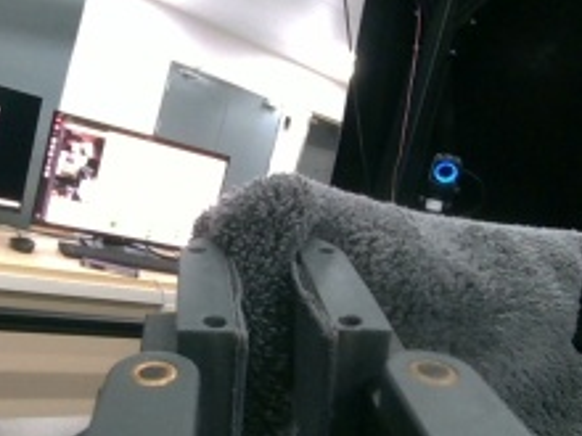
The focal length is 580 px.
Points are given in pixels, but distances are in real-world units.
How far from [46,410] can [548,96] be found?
4.981 feet

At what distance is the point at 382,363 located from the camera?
0.260ft

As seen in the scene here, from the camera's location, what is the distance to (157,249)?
1932 mm

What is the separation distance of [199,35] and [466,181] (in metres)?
3.557

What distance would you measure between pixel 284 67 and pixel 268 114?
44.5 centimetres

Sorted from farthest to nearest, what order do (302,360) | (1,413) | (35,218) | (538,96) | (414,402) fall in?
(35,218), (538,96), (1,413), (302,360), (414,402)

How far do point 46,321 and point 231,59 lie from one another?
4.157m

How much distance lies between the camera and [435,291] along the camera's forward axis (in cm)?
13.2

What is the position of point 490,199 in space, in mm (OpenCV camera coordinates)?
(509, -45, 1606)

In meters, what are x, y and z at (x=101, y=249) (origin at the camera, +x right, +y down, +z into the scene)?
(-0.593, 0.098, 1.731)

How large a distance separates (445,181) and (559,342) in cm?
152.0

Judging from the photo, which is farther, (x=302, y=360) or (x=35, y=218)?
(x=35, y=218)

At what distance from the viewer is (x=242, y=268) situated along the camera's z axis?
101 mm

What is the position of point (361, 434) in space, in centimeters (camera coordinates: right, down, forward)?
(0.9, 3.0, 8.0)

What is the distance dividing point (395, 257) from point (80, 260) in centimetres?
158.8

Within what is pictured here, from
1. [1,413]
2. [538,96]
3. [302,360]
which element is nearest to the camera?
[302,360]

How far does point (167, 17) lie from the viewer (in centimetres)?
449.1

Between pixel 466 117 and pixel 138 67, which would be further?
pixel 138 67

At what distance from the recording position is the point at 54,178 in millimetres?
1709

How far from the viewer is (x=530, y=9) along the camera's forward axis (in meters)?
1.561

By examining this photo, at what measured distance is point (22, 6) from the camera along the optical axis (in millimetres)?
1770

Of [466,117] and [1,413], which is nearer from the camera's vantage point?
[1,413]

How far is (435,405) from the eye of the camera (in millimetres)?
66
